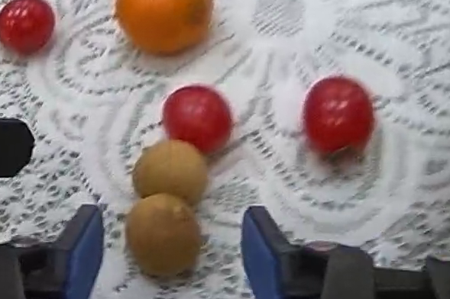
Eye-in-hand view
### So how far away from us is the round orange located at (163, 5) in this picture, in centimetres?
about 26.3 centimetres

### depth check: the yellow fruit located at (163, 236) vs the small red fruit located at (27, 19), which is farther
the small red fruit

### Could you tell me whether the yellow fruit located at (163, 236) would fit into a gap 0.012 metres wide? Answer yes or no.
no

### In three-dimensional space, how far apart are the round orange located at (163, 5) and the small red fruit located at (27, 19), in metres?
about 0.073 metres

